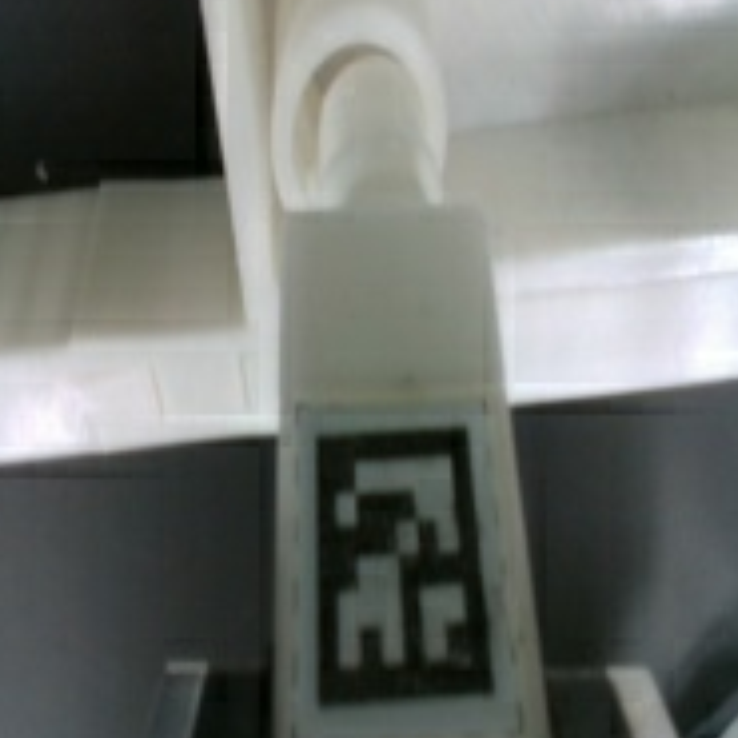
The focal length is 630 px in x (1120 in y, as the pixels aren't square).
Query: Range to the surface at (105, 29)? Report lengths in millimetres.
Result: roughly 136 mm
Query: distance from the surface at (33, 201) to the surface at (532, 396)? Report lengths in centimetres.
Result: roughly 12.2 cm
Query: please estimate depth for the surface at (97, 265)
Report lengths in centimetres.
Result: roughly 14.3 cm
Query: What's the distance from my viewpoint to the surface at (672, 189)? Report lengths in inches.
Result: roughly 5.5 in
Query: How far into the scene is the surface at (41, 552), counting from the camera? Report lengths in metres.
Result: roughly 0.213 m
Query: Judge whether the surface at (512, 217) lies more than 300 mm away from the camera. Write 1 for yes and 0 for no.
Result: 0
